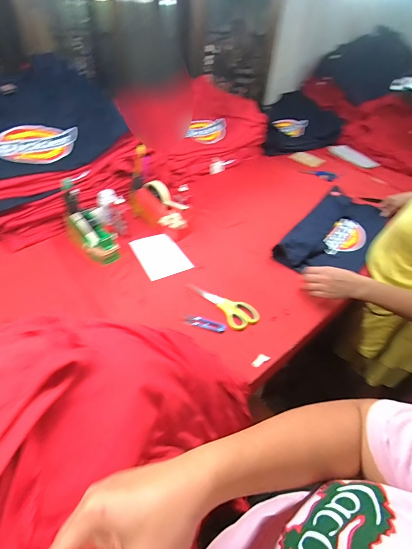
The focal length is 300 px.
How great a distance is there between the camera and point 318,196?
1.26 meters

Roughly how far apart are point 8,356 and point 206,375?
29.4 cm

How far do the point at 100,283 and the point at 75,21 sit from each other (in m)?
1.45

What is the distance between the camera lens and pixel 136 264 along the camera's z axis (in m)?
0.80

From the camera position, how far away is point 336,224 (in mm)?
1026

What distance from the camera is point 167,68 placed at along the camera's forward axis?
1.75 m

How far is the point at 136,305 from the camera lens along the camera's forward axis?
2.306 ft

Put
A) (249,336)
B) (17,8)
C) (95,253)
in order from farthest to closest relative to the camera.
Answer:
(17,8) → (95,253) → (249,336)

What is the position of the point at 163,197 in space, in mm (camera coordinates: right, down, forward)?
(-122, -220, 866)

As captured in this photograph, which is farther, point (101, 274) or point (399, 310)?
point (101, 274)

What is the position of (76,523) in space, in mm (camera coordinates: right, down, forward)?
(-97, 187, 227)

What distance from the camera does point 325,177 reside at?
124.7 centimetres

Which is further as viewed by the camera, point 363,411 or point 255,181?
point 255,181

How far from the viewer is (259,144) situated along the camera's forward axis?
1.25 metres

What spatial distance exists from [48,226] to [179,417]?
2.082 ft

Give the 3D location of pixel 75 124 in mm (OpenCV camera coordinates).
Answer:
(-380, -438, 882)

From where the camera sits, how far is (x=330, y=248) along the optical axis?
36.91 inches

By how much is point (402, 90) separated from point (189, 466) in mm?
800

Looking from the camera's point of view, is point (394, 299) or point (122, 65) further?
point (122, 65)

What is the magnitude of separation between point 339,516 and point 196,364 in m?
0.28

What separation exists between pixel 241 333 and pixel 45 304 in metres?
0.45

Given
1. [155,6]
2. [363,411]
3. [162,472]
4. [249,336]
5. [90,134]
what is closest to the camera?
[162,472]

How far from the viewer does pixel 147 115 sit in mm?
961
